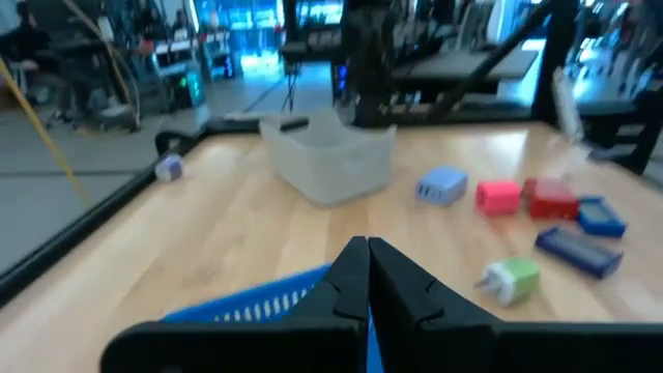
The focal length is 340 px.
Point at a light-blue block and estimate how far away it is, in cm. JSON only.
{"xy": [442, 184], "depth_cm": 42.4}
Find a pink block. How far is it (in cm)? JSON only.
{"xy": [498, 193], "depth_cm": 39.2}
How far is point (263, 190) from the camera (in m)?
0.505
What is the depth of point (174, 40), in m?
4.101
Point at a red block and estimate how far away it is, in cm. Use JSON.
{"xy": [551, 201], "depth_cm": 37.8}
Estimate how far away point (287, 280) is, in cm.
24.9
